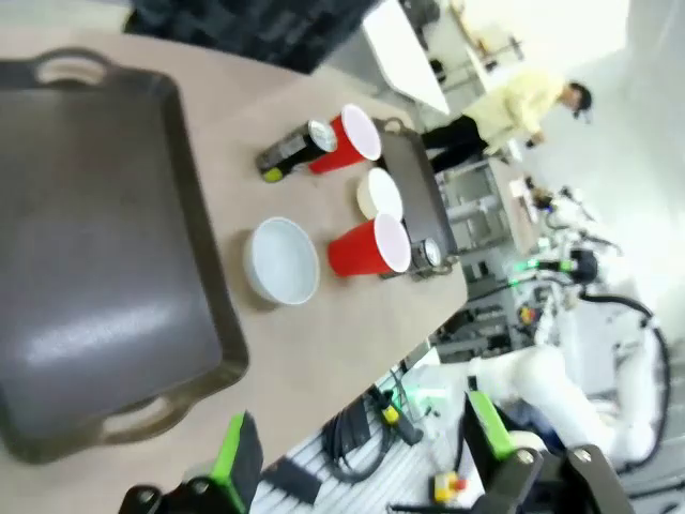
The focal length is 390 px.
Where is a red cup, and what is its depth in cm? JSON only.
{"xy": [375, 248], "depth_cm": 58.7}
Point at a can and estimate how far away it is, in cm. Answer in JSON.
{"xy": [313, 139], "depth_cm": 51.0}
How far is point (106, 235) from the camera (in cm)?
36.0
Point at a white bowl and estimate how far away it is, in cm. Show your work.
Position in the image: (282, 259)
Edge pixels: (282, 217), (282, 303)
Apparent span = 303 − 217 = 86 px
Real span ≈ 12.3 cm
Distance from the camera = focal length × real span ÷ apparent span = 390 × 12.3 ÷ 86 = 55.8 cm
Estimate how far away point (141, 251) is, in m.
0.394
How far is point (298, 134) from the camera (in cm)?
51.8
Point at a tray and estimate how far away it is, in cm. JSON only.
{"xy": [120, 321], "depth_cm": 35.2}
